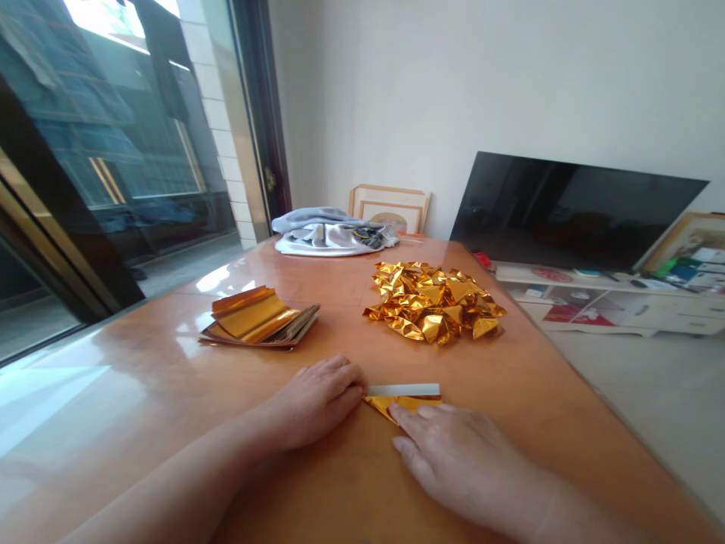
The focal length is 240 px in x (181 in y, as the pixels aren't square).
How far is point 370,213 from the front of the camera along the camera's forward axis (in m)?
1.56

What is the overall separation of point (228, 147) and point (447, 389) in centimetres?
156.6

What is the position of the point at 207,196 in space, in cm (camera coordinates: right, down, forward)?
(-101.5, -67.1, 184.4)

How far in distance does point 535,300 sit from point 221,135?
2040mm

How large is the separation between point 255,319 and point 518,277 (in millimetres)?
1448

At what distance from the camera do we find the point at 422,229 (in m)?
1.53

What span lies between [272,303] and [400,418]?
0.34 meters

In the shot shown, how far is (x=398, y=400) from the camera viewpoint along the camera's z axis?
0.31 meters

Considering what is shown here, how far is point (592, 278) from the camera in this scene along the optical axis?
134.1 cm

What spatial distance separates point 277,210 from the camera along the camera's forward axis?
1.41 meters

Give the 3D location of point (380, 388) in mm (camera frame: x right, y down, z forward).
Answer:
(25, 212, 322)

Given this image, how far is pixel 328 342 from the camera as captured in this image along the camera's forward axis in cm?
42.7

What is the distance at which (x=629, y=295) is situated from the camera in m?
1.33

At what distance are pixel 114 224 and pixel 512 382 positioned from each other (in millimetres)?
1373

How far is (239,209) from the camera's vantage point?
147.4cm

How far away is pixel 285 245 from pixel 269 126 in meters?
0.80

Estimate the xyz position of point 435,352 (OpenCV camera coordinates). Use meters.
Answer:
(0.128, 0.188, 0.400)

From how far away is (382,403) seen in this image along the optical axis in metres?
0.30
